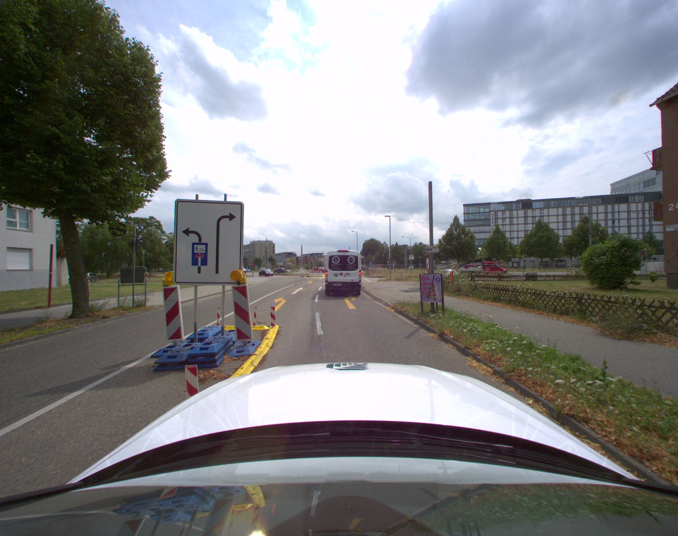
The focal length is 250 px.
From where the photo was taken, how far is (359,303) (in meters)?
11.0

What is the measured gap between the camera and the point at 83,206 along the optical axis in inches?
294

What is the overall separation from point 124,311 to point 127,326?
276 cm

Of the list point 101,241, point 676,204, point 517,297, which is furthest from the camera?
point 101,241

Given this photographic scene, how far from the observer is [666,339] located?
4.46 metres

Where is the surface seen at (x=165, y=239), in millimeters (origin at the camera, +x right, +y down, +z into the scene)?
(-42963, -6447, 61257)

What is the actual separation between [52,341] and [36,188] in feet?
14.4

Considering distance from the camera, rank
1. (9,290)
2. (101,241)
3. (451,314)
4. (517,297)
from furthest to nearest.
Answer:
(101,241)
(9,290)
(517,297)
(451,314)

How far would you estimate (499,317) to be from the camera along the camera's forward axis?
7.08 meters

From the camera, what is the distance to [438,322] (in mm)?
6119

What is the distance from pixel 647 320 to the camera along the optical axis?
5.08 metres

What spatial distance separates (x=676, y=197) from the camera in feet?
40.0

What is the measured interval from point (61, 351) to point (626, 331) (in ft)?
36.9

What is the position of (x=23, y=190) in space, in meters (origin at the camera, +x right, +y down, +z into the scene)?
(-9.60, -2.26, 7.60)

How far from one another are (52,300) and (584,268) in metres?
25.4

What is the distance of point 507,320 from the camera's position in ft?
21.6

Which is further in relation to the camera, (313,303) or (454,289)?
(454,289)

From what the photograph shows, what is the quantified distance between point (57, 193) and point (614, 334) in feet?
45.2

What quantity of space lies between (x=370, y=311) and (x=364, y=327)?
7.74 ft

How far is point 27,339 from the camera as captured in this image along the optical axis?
5.99 m

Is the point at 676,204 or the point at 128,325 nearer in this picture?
the point at 128,325

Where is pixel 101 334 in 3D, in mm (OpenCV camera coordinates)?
(-6380, 1754, 6669)

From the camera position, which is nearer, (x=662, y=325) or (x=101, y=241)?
(x=662, y=325)
